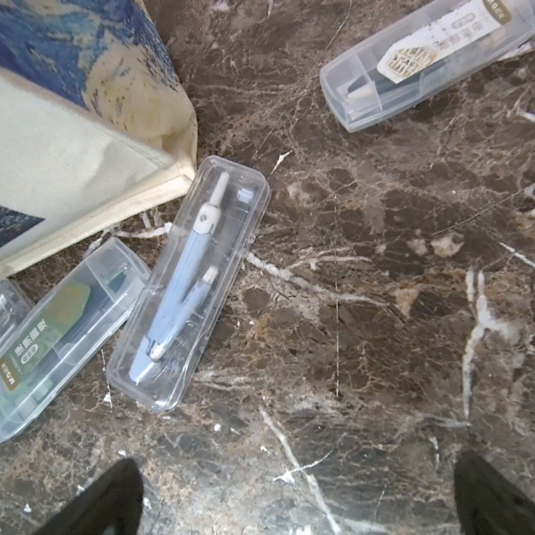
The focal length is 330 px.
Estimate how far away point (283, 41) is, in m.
0.220
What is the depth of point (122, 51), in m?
0.161
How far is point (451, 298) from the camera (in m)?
0.172
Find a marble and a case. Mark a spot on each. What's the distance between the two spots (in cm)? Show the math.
Marble: pixel (469, 234), depth ≈ 17.6 cm
Case: pixel (173, 319), depth ≈ 18.6 cm
Gap across the image ≈ 17.0 cm
Depth gap = 18.6 − 17.6 = 1.0 cm
Total distance = √(gap across the image² + depth gap²) = √(17.0² + 1.0²) = 17.0 cm
